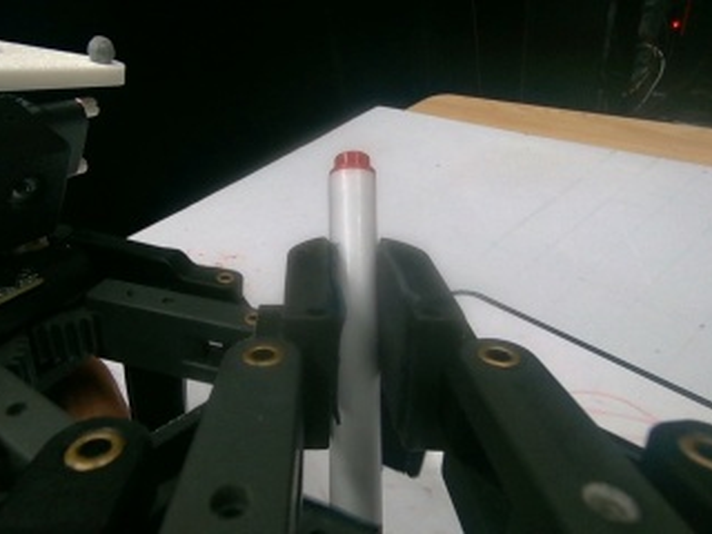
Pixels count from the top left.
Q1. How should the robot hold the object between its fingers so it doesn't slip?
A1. Grip it firmly around its barrel

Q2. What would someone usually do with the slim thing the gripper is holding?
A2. Write or draw

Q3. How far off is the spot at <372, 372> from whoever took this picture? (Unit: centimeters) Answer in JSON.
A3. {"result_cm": 9.4}

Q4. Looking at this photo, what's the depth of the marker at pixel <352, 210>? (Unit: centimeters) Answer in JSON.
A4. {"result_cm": 9.9}

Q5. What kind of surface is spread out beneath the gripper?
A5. A white tabletop with faint scribbles

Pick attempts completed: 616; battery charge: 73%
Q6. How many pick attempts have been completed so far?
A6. 616 pick attempts have been completed.

